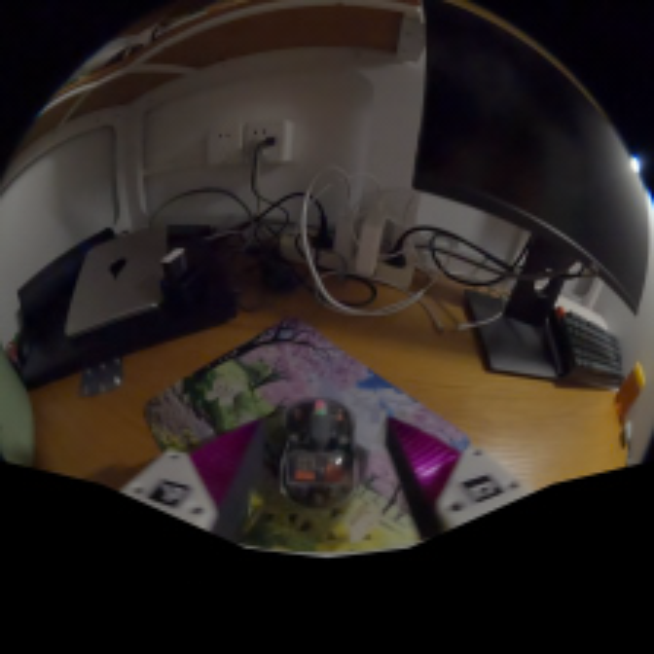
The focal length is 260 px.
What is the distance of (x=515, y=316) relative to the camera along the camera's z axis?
0.354 metres

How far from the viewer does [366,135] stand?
365 mm

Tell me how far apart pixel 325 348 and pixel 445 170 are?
0.744 feet

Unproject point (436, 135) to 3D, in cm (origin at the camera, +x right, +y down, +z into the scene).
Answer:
(9.7, -16.9, 16.2)

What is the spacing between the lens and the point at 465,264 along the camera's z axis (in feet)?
1.513

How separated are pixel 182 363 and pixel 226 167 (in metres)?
0.430

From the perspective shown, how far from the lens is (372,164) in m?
0.398

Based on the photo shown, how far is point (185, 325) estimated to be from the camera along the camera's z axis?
10.60 inches

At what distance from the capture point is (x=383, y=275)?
0.406 m

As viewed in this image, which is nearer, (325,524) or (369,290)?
(325,524)

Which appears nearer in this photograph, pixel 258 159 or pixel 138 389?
pixel 138 389

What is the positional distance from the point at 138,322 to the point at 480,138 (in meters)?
0.414

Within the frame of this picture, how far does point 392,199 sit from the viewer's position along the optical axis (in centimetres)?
40.9

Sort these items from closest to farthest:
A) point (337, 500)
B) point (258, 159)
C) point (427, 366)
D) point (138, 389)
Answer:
point (337, 500) < point (138, 389) < point (427, 366) < point (258, 159)

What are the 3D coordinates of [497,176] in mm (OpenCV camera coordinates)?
(162, -142, 168)

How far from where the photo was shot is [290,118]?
1.178ft

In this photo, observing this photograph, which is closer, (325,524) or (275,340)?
(325,524)

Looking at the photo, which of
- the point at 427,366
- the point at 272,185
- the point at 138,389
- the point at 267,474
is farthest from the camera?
the point at 272,185

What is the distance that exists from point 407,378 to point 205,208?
1.813 feet

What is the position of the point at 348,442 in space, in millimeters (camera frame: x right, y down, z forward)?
(16, 85, 173)

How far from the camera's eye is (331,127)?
36.3 centimetres

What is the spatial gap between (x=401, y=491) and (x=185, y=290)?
29.9 centimetres

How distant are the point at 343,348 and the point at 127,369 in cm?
26.5
